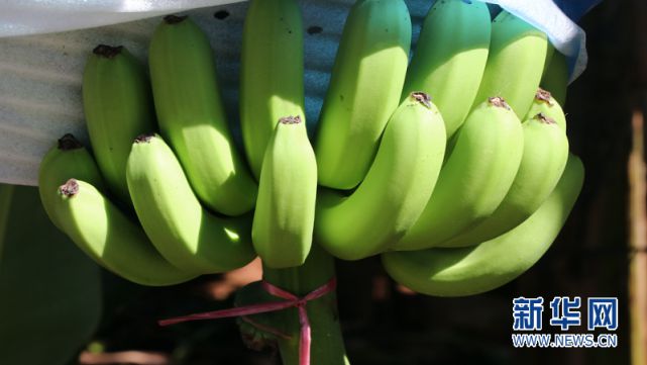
1. Depth estimate for the green banana seen at <197, 116>, please. (Unit: cm) Format: JSON
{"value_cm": 100.9}
2. Report the depth value at pixel <466, 168>. (Unit: cm) Format: JSON
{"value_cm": 100.1}
3. camera to pixel <360, 156> distance pls
(Unit: cm) Format: JSON
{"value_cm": 100.7}
4. What depth would a depth sensor at the camera report for pixel <190, 82>? (Unit: cm) Format: JSON
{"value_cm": 100.7}
5. How far away from the viewer does pixel <266, 222> sit? (Unit: cm) Format: JSON
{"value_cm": 98.3}
